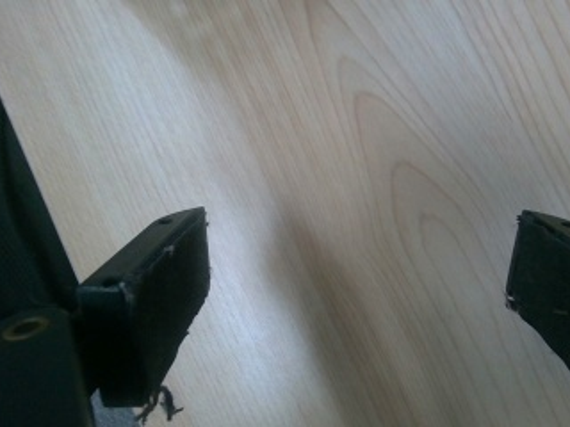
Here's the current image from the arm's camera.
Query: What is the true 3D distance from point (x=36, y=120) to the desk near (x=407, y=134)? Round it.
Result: about 14 cm
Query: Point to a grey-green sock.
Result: The camera can't see the grey-green sock from here.
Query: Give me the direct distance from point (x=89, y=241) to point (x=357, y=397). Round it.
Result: about 11 cm
